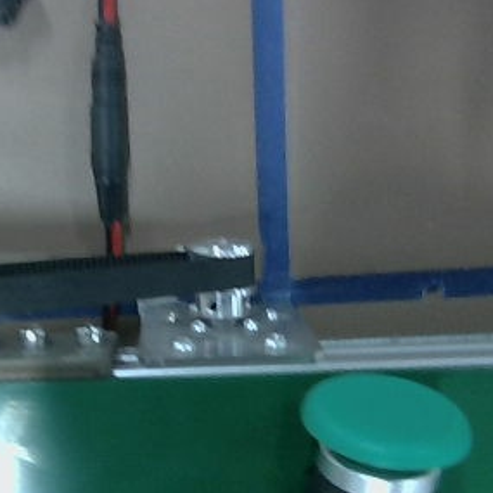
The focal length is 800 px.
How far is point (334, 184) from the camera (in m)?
0.27
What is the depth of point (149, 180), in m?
0.27
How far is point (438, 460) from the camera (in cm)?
19.8
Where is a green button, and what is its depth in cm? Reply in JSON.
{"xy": [386, 422], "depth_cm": 20.0}
